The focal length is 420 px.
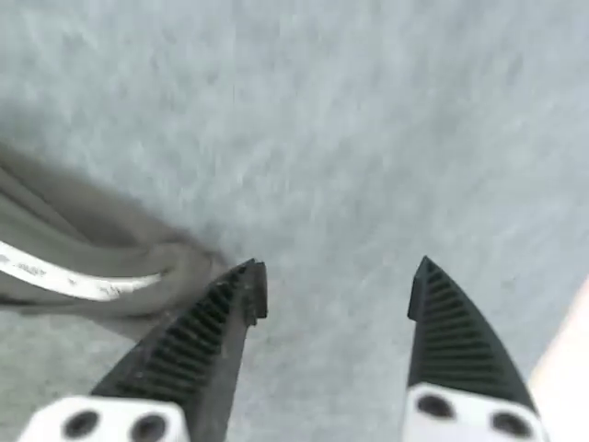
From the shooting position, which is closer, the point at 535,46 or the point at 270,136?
the point at 270,136

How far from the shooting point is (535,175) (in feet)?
0.970

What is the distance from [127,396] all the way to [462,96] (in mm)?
246

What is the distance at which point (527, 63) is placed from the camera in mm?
267

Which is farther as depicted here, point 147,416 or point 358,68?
point 358,68

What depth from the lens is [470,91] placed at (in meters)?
0.256

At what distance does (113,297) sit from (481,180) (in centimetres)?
23.4

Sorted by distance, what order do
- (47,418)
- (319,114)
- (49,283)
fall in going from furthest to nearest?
(319,114)
(49,283)
(47,418)

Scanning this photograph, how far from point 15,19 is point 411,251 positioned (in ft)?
0.791

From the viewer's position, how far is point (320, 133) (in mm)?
228

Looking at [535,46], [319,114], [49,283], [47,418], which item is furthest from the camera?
[535,46]

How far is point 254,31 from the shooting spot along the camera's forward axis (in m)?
0.201

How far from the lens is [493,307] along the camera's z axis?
318 millimetres

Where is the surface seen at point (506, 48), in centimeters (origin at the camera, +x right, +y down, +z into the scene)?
(13.3, -10.2, 25.7)

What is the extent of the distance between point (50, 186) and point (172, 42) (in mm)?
85

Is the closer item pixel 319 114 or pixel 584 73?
pixel 319 114

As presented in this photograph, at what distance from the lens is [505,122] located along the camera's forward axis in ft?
0.896

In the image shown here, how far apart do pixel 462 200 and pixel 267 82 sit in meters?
0.154

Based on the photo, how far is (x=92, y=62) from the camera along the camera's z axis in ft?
0.592

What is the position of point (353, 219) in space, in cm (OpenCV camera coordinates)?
(3.9, 0.3, 25.1)

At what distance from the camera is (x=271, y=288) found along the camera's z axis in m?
0.244

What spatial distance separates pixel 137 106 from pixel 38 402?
0.517ft

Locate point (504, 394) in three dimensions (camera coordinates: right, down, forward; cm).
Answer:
(4.0, 3.3, 7.8)
